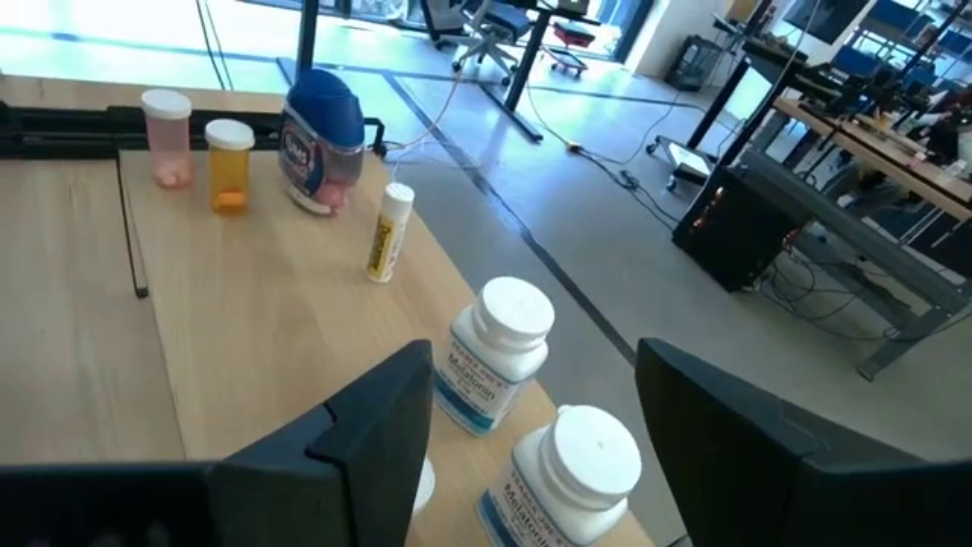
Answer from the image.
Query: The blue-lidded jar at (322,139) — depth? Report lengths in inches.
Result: 12.7 inches
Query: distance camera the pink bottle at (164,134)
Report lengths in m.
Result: 0.313 meters
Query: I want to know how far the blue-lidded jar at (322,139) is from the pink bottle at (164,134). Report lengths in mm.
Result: 100 millimeters
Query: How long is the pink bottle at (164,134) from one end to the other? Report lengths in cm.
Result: 6.5 centimeters
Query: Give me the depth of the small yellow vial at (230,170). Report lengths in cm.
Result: 32.2 centimeters
